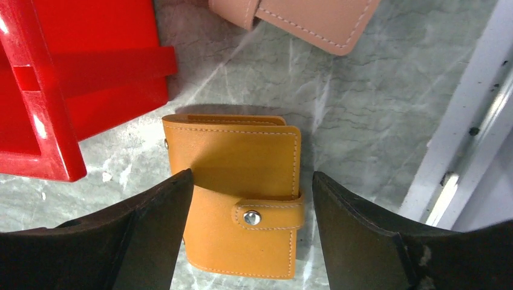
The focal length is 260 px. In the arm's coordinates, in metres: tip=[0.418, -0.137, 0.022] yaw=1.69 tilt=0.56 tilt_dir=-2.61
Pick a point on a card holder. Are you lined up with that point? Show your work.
Card holder: at (239, 150)
Where the gripper would land: (251, 176)
Gap right in the image ≈ -0.004 m
Gap up in the image ≈ 0.018 m
Image right, in the arm's axes = (cos(yaw), sin(yaw)) = (cos(1.69), sin(1.69)) = (-0.119, 0.993)
Image up, in the arm's axes = (-sin(yaw), cos(yaw)) = (-0.993, -0.119)
Move = gap right · image right + gap up · image up = -0.004 · (-0.119, 0.993) + 0.018 · (-0.993, -0.119) = (-0.017, -0.006) m
New position = tip + move = (0.418, -0.137) + (-0.017, -0.006) = (0.401, -0.143) m
Distance to move = √((-0.017)² + (-0.006)²) = 0.018 m
Lined up (within 0.02 m)? 0.018 < 0.02, so yes
